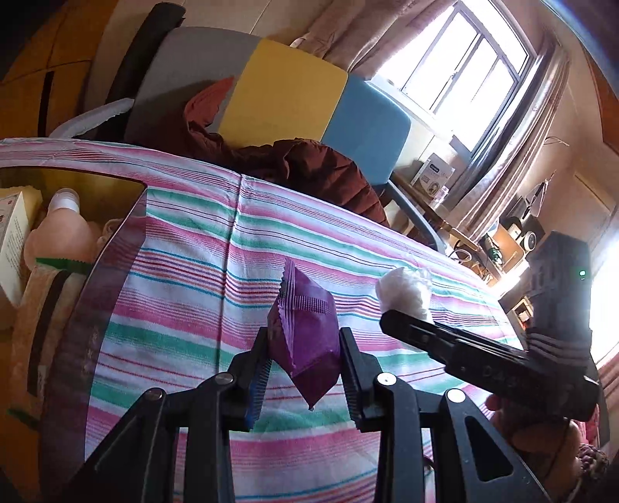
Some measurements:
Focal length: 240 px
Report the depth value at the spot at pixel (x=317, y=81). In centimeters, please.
The spot at pixel (x=317, y=81) sits about 68.2 cm away.

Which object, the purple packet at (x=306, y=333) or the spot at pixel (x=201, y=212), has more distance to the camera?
Probably the spot at pixel (x=201, y=212).

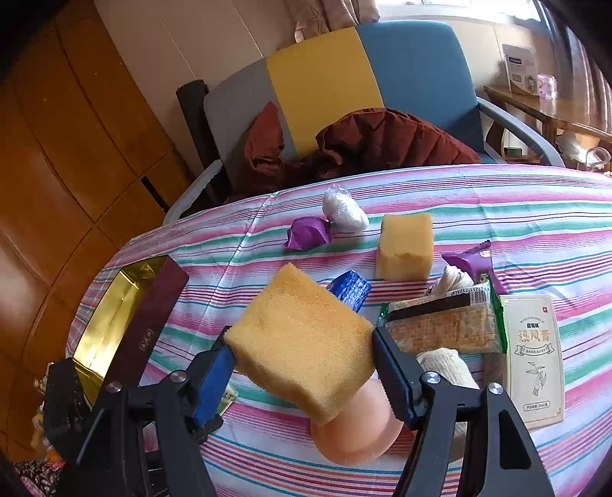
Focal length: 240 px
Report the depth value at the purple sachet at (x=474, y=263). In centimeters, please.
The purple sachet at (x=474, y=263) sits about 16.5 cm away.

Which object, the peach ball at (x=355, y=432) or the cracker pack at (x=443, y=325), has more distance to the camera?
Probably the cracker pack.

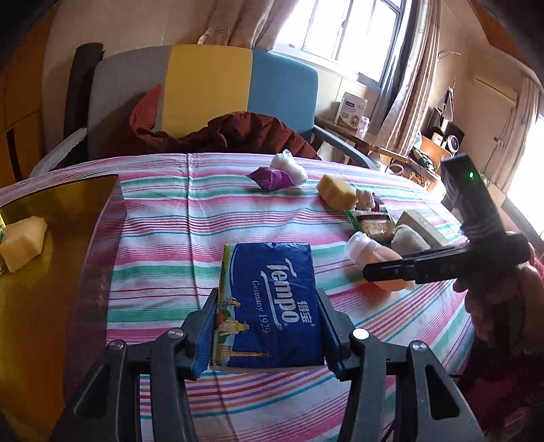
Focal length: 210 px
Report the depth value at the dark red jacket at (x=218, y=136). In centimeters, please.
The dark red jacket at (x=218, y=136) sits about 54.6 cm away.

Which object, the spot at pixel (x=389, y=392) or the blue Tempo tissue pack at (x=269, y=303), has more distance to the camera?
Probably the spot at pixel (x=389, y=392).

